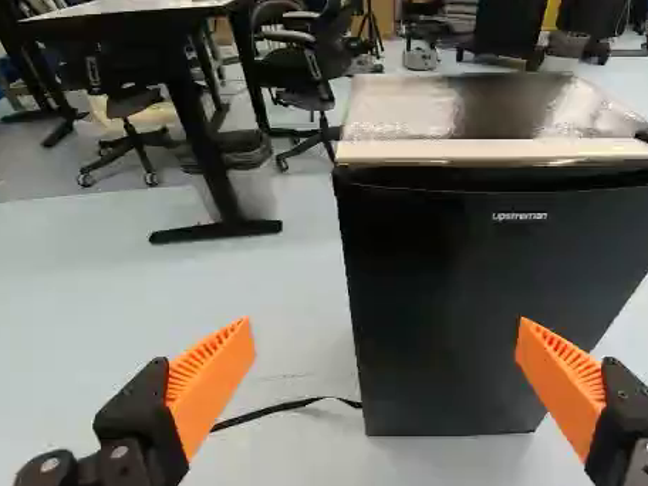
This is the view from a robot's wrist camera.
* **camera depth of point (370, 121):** 51 cm.
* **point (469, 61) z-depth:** 362 cm.
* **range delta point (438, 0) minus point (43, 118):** 99 cm.
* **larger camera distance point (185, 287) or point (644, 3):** Point (644, 3).
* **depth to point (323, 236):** 151 cm.
